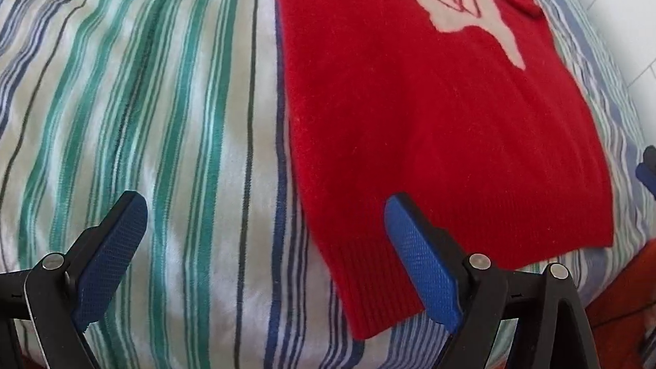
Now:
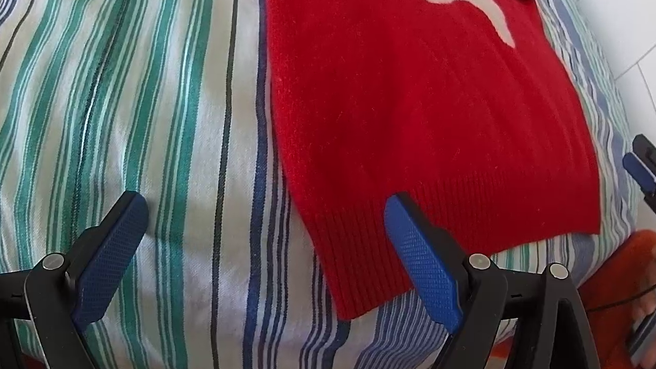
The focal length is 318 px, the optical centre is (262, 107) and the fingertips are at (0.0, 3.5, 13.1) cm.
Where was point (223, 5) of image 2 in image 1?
[242, 46]
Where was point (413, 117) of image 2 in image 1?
[425, 148]
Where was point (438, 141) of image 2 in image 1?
[449, 170]
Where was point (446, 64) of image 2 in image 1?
[457, 93]
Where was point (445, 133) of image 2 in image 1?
[456, 162]
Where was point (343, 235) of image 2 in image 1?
[357, 262]
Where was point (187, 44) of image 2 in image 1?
[210, 87]
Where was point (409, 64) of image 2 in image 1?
[421, 96]
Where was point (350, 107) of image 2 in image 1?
[364, 143]
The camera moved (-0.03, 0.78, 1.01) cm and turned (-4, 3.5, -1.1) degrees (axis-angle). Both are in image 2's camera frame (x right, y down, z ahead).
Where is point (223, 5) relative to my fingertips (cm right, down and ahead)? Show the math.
In image 1: (242, 46)
Lens distortion: too large to triangulate
Estimated depth ~ 16.4 cm
Right of the camera ~ -2.1 cm
Down from the camera ~ -5.5 cm
Offset = (right, down, depth) - fingertips = (-2.1, -5.5, 16.4) - (0.0, 3.5, 13.1) = (-2.1, -9.0, 3.3) cm
Between the fingers? no
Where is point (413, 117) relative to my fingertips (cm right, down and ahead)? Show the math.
In image 1: (425, 148)
Lens distortion: too large to triangulate
Estimated depth ~ 14.7 cm
Right of the camera ~ 7.6 cm
Down from the camera ~ 0.5 cm
Offset = (right, down, depth) - fingertips = (7.6, 0.5, 14.7) - (0.0, 3.5, 13.1) = (7.6, -3.0, 1.6) cm
Between the fingers? no
